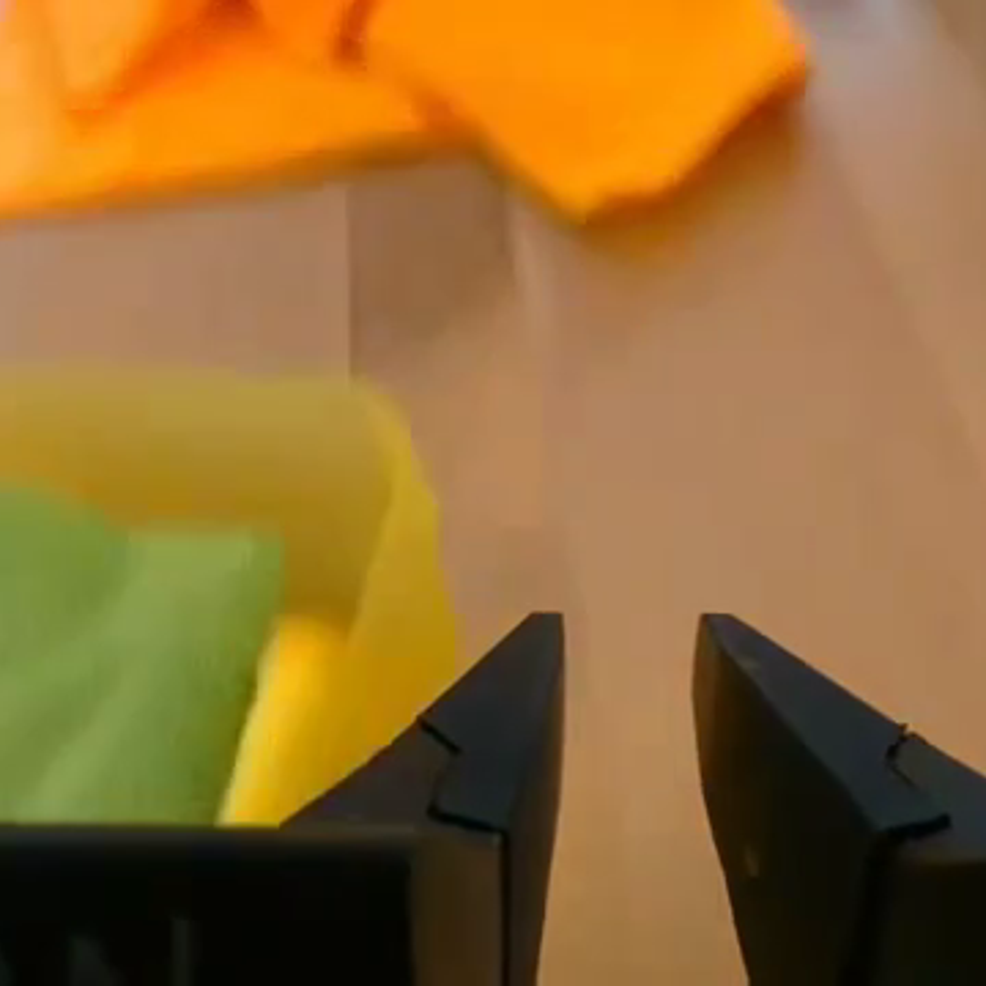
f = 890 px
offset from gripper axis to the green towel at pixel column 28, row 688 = left by 0.116 metres, then down by 0.041 metres
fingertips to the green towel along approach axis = 0.058 metres
